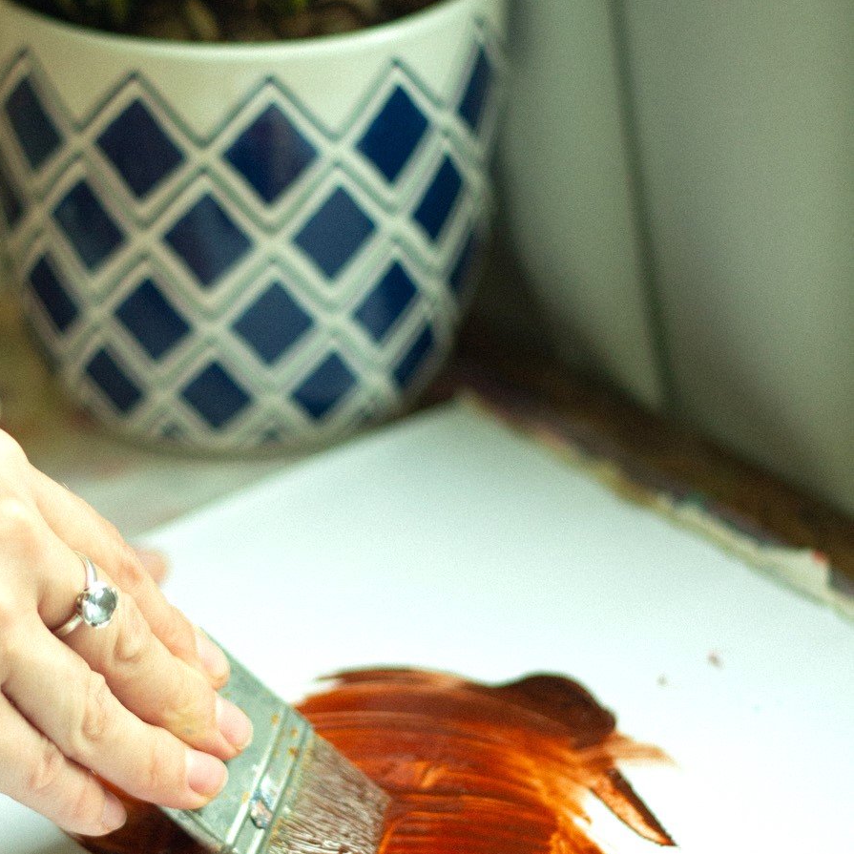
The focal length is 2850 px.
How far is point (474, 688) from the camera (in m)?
0.755
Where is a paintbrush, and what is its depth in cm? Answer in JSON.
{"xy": [284, 760], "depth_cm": 70.3}
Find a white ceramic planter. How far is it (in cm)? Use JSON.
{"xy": [249, 207], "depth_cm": 79.9}
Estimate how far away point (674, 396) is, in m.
0.895
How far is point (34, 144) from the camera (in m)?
0.822
